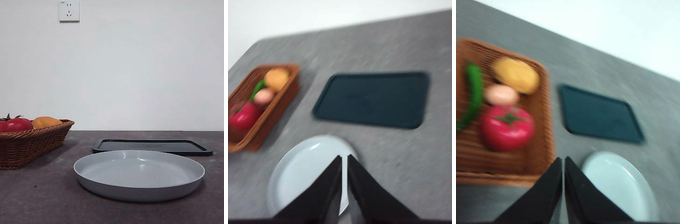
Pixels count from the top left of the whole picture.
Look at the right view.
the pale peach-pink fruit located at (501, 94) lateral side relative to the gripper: Left.
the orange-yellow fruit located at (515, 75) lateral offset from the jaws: 97 mm to the left.
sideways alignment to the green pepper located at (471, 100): 164 mm to the left.
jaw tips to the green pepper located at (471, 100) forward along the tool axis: 256 mm.
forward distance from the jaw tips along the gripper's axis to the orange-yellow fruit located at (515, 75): 320 mm.
